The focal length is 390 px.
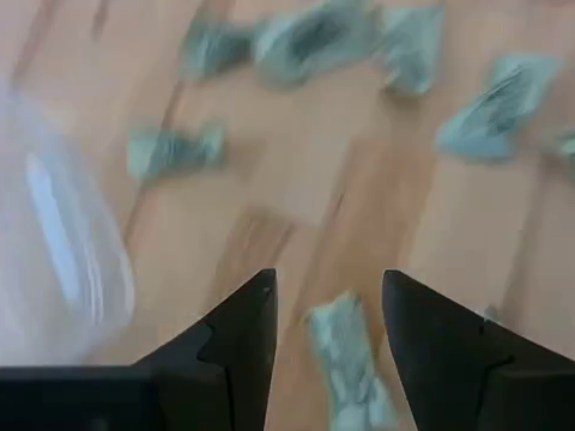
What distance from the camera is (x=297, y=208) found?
191 millimetres

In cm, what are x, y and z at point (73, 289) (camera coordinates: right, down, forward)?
(-11.4, 3.9, 20.8)

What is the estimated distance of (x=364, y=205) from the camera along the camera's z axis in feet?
0.60

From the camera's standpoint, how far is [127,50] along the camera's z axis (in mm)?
227

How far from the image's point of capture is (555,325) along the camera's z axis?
0.16m

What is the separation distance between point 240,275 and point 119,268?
0.07m

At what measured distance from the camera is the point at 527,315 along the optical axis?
0.530ft

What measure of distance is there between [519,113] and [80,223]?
0.23 m

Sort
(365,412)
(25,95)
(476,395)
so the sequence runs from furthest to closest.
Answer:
1. (25,95)
2. (365,412)
3. (476,395)

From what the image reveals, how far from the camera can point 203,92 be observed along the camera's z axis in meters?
0.21

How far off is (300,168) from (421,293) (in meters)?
0.12

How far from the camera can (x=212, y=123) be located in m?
0.21

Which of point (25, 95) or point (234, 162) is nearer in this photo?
point (234, 162)

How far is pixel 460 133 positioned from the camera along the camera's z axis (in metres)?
0.18

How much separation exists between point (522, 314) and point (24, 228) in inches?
10.22

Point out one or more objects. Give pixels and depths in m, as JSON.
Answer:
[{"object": "larger bin", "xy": [18, 241], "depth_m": 0.222}]

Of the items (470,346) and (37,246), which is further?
(37,246)

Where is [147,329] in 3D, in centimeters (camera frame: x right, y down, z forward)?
(-7.1, 5.8, 19.7)
